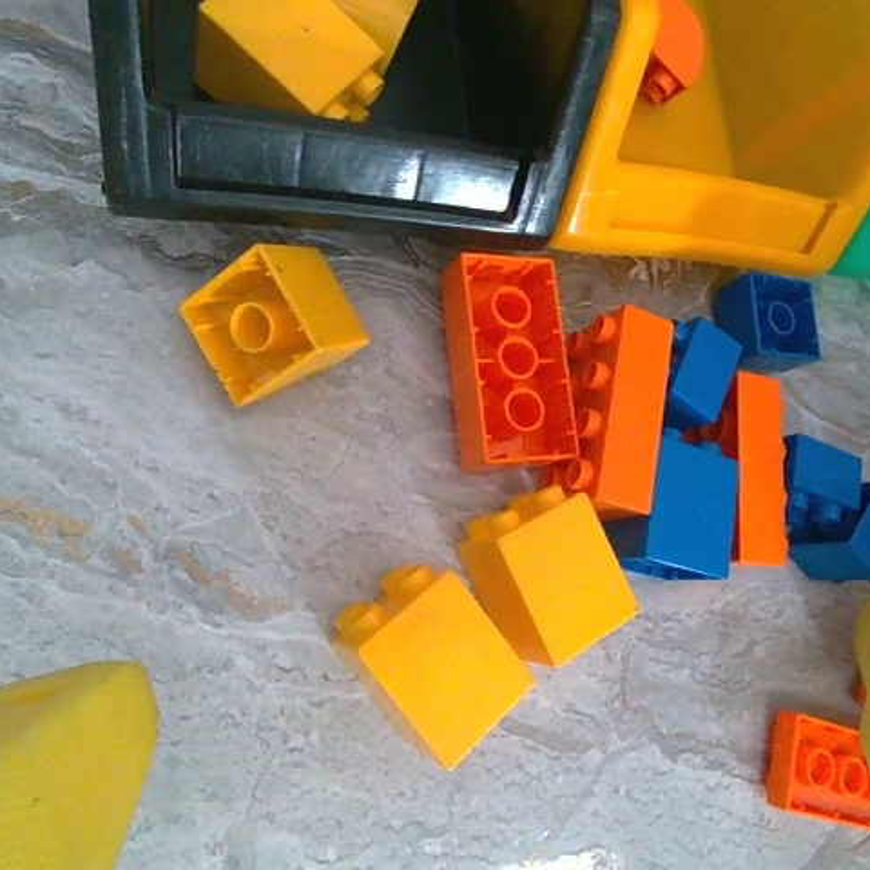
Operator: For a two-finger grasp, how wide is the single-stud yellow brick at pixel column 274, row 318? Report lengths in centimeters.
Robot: 4.1 cm.
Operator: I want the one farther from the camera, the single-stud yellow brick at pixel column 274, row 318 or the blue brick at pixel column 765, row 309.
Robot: The blue brick.
